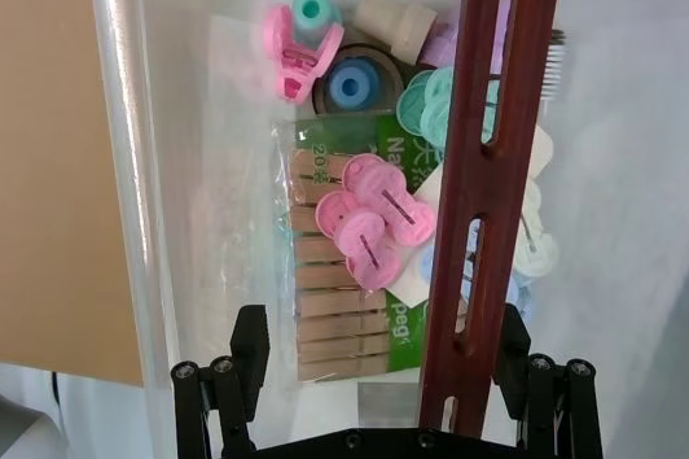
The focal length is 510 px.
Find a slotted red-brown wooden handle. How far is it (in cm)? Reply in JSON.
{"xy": [482, 189], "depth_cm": 11.8}
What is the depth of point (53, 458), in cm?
45.8
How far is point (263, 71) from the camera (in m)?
0.256
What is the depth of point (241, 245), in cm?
31.0
